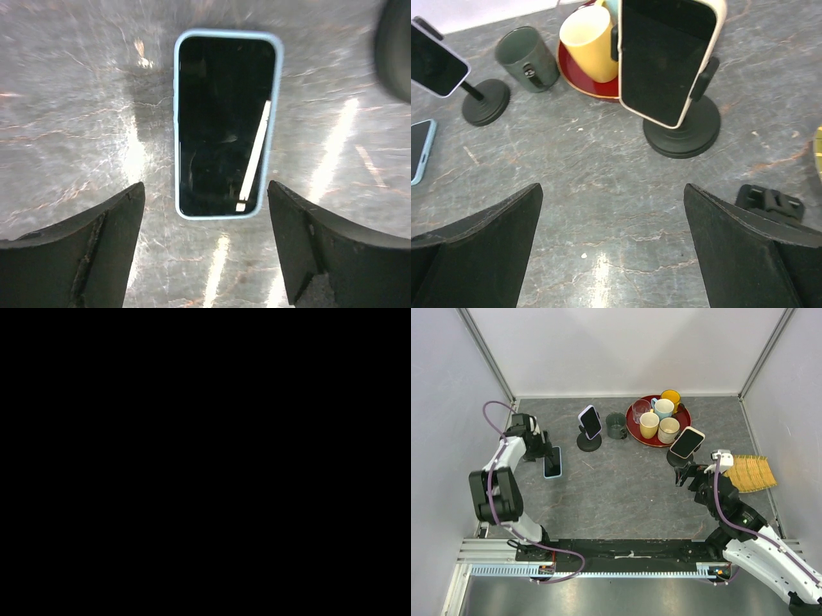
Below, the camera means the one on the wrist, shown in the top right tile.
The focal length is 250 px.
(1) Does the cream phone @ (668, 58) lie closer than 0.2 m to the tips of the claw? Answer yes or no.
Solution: yes
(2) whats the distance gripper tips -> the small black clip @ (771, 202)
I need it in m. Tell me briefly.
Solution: My estimate: 0.180 m.
